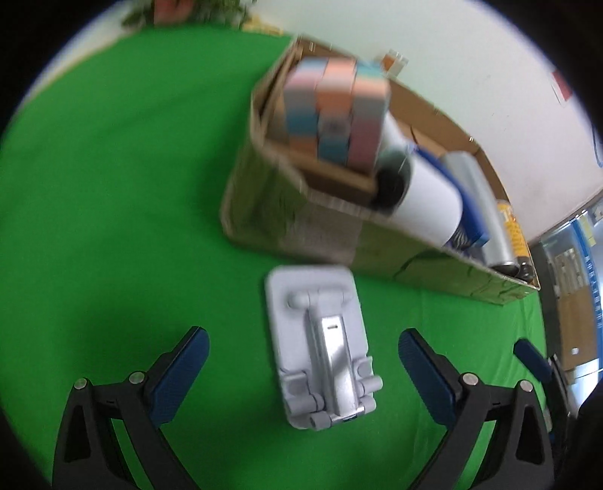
- the surface at <396, 297> z distance from camera: 20.4cm.
- the surface at <187, 96> depth (from camera): 21.5cm.
- the surface at <479, 235> depth from viewpoint: 14.0cm.
- the surface at <462, 170> depth estimate: 21.9cm.
- viewer distance to the surface at <199, 339>: 9.7cm.
- the surface at <501, 279> camera depth: 17.2cm.
- the surface at <150, 299> depth (from camera): 13.2cm.
- estimated 3D distance, the surface at <501, 279> to the surface at <479, 235>: 8.3cm.
